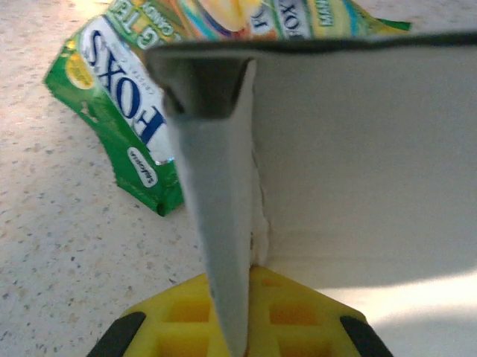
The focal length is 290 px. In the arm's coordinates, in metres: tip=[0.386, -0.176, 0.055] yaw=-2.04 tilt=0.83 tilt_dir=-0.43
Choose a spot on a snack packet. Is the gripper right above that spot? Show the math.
Snack packet: at (97, 74)
Going straight down, the gripper lands at: (247, 285)
Offset right in the picture: about -0.083 m
Offset up in the picture: about 0.110 m
Picture right, in the arm's axes = (cos(yaw), sin(yaw)) = (cos(-2.04), sin(-2.04)) = (-0.452, -0.892)
Picture up, in the arm's axes = (-sin(yaw), cos(yaw)) = (0.892, -0.452)
Move = offset right * picture right + offset up * picture up = -0.083 * (-0.452, -0.892) + 0.110 * (0.892, -0.452) = (0.136, 0.024) m
Goal = tip + move = (0.386, -0.176) + (0.136, 0.024) = (0.522, -0.152) m
Distance to move = sqrt(0.136^2 + 0.024^2) = 0.138 m
Lined up (within 0.02 m)? 0.138 >= 0.02, so no
